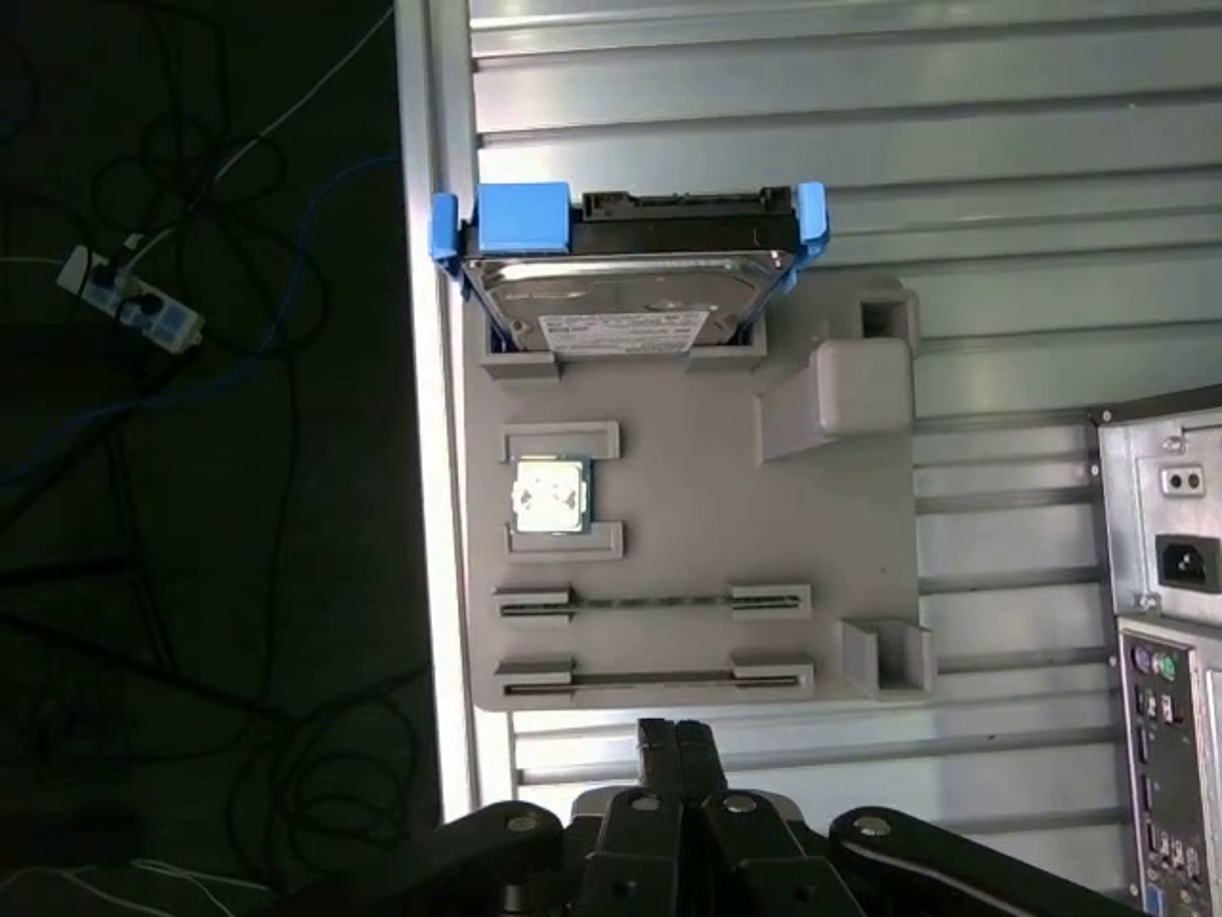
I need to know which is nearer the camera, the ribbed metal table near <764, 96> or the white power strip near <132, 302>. the ribbed metal table
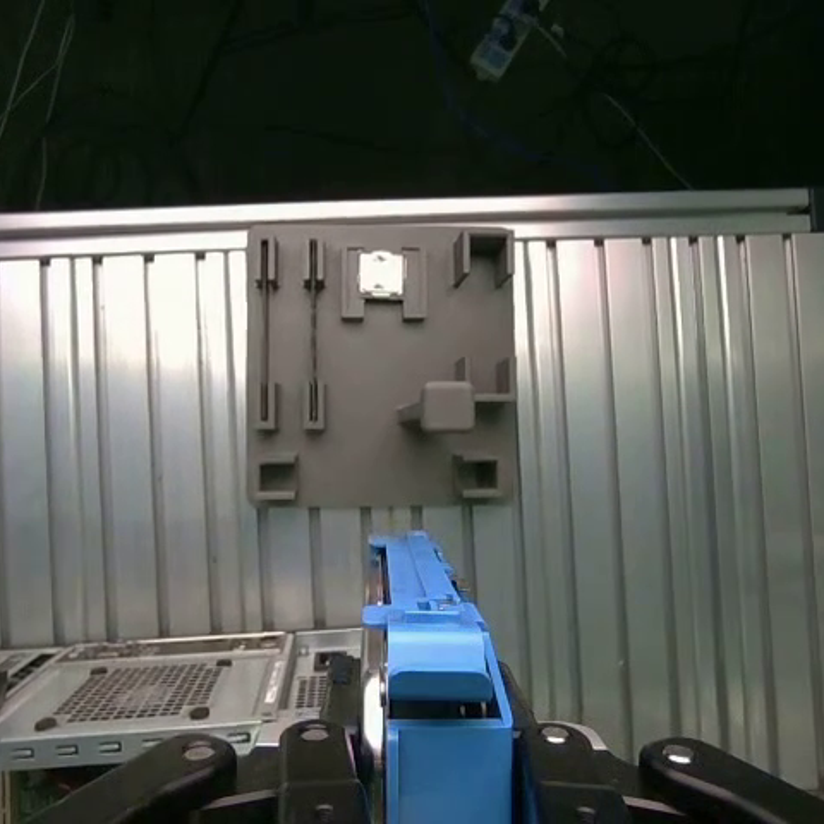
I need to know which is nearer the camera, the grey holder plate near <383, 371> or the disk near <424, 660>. the disk
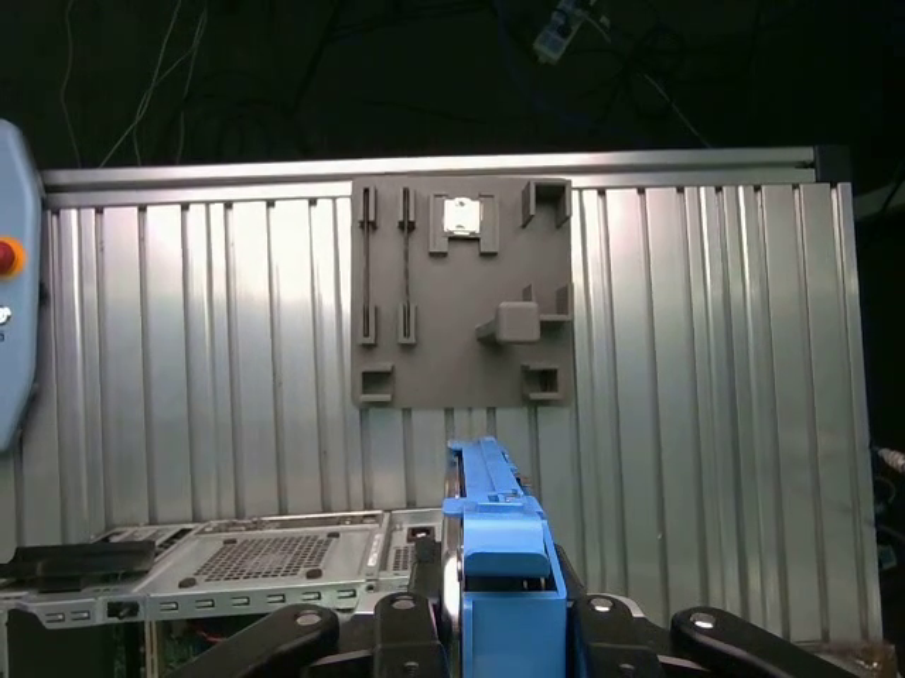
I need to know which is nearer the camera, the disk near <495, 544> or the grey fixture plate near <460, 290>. the disk
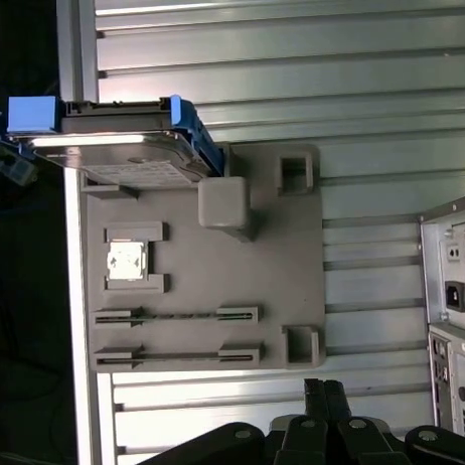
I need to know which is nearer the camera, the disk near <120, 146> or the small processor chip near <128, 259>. the disk
